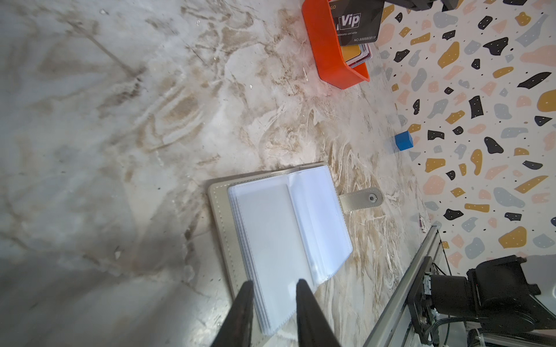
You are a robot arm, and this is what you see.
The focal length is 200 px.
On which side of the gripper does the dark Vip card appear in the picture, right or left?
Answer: Right
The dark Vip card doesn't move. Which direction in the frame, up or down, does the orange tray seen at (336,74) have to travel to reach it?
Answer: Up
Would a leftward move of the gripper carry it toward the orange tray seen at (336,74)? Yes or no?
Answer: No
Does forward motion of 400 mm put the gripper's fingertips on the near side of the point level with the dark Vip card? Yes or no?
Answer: No
